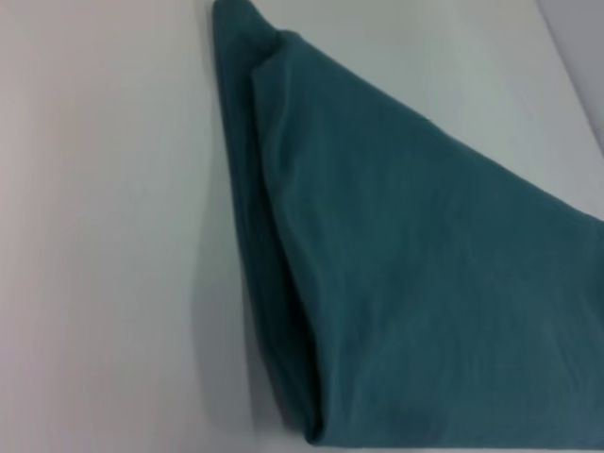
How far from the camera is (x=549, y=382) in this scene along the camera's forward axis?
39.8cm

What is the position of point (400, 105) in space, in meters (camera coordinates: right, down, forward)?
(0.075, -0.090, 0.411)

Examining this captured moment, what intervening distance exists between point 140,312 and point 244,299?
0.165 ft

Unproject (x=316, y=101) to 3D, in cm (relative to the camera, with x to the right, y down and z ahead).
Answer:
(1.2, -7.4, 33.0)

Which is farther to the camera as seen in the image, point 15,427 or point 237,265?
point 237,265

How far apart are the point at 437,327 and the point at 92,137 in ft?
0.688

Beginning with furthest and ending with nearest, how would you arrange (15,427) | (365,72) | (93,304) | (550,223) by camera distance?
(550,223) → (365,72) → (93,304) → (15,427)

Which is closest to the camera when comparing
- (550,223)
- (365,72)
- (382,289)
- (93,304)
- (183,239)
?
(93,304)

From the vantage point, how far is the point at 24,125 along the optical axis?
195 millimetres

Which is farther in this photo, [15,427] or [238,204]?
[238,204]

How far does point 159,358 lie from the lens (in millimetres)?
199

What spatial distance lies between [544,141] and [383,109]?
0.399 metres

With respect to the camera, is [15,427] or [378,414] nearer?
[15,427]

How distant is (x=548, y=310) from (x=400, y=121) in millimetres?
192

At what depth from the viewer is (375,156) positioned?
0.358 m

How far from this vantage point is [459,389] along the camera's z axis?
1.028 ft

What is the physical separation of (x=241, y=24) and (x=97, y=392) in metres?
0.210

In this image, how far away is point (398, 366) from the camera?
0.282 m

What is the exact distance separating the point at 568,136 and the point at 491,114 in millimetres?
296

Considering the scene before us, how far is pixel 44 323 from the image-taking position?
0.173 m

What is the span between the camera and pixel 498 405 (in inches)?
13.29

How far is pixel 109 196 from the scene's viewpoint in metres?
0.209

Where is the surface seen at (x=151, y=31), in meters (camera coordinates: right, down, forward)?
(-0.065, -0.090, 0.262)
